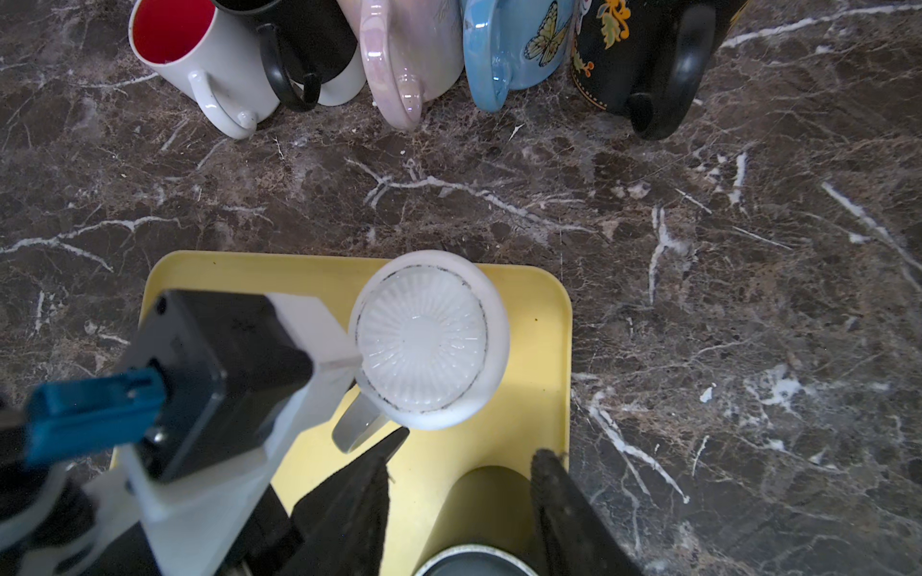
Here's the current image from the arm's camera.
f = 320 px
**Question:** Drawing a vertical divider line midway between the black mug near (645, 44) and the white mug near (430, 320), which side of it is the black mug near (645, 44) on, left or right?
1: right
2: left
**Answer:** 1

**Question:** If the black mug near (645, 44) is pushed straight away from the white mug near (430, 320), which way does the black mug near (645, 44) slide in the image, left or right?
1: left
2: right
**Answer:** 2

